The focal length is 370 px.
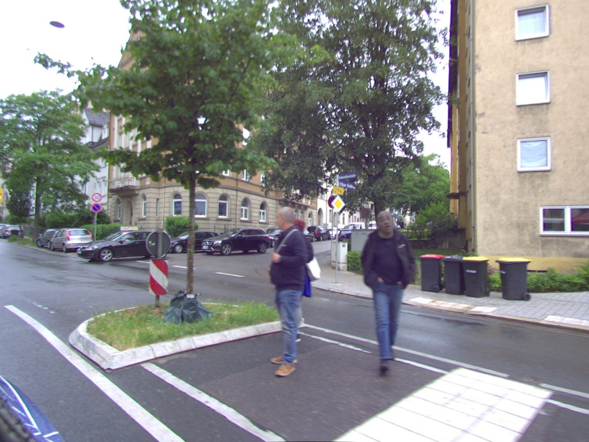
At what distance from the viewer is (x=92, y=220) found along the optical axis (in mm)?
35313

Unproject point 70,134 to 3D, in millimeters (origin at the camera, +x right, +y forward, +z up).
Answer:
(-17418, 29548, 6521)

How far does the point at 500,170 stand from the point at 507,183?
0.58m

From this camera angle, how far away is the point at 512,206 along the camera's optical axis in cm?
1485

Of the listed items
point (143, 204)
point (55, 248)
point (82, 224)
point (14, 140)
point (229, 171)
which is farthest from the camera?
point (82, 224)

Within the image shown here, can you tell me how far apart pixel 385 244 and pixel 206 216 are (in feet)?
110

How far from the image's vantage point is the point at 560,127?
47.1 feet

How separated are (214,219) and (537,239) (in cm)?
2377

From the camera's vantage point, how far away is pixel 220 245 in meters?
21.6

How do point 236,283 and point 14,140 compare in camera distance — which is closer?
point 236,283

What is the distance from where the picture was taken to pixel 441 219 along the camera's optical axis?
2737 cm

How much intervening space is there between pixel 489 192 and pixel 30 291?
52.7 ft

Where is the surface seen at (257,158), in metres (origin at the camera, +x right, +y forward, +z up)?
(-0.54, 5.42, 0.89)

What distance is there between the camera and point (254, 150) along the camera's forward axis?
5.84 metres

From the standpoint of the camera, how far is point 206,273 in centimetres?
1469

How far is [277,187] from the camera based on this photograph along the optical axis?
16.6 metres

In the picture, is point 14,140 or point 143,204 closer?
point 14,140

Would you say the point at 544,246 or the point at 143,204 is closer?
the point at 544,246

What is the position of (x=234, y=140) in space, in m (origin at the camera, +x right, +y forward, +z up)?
(-0.85, 5.27, 1.11)

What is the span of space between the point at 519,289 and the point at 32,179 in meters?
33.6

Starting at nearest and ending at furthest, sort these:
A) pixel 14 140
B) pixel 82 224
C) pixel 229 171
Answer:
1. pixel 229 171
2. pixel 14 140
3. pixel 82 224

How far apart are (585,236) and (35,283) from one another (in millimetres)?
18985

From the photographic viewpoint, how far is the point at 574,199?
14010 millimetres
